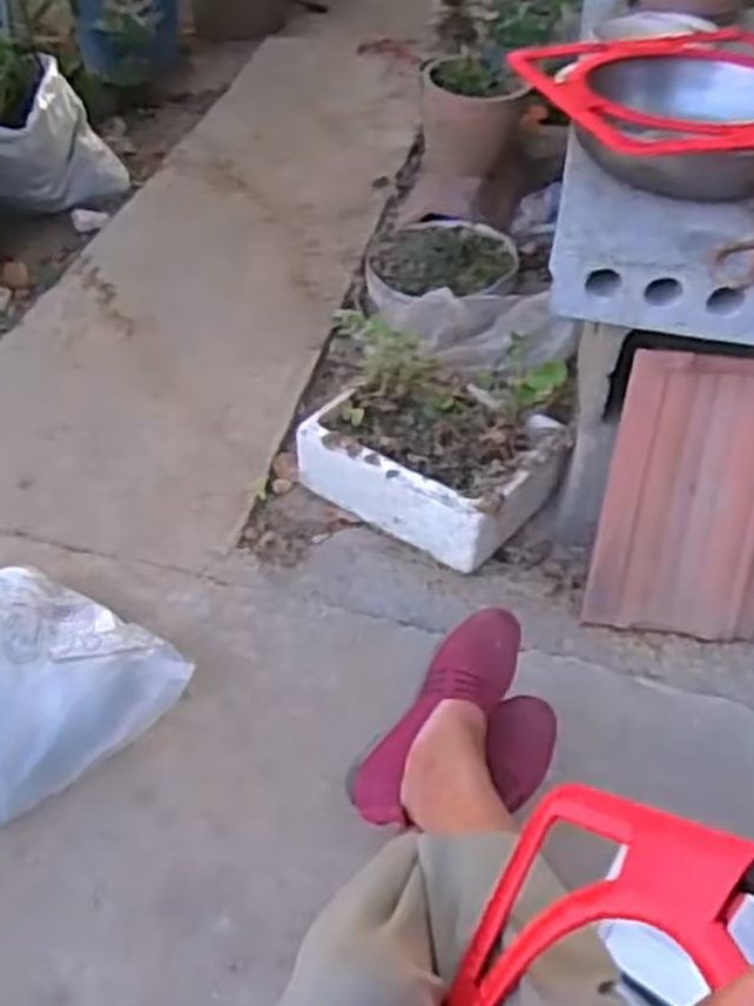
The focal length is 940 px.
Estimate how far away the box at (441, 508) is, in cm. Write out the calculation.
Edge pixels: (295, 432), (564, 468)
True size: about 37.8 cm
Size in the image = sqrt((564 - 295)^2 + (468 - 432)^2) = 271 px
Distance from the camera = focal length * true size / size in the image = 940 * 37.8 / 271 = 131.1 cm
